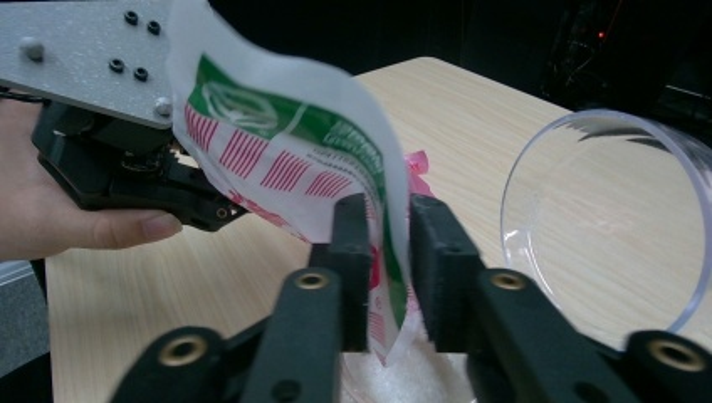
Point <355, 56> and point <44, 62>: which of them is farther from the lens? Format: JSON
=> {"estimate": "point <355, 56>"}
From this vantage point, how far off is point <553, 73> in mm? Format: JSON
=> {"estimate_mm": 1591}
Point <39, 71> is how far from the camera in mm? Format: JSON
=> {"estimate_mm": 105}
